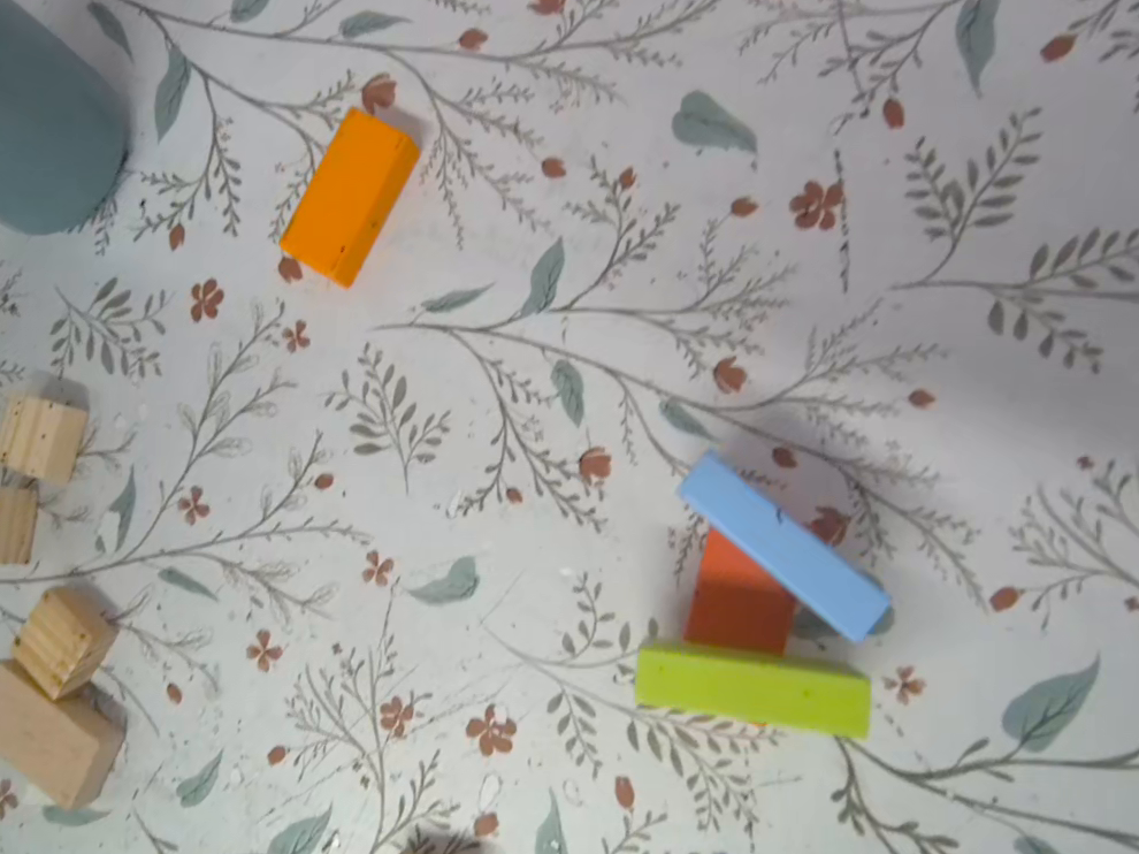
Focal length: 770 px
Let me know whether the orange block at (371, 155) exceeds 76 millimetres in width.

No

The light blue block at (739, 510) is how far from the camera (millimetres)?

About 214 millimetres

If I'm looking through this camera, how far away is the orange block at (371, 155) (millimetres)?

About 290 millimetres

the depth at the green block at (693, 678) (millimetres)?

About 212 millimetres

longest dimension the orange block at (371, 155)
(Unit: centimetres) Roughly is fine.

About 6 centimetres

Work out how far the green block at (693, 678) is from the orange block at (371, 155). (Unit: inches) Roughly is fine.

About 8 inches

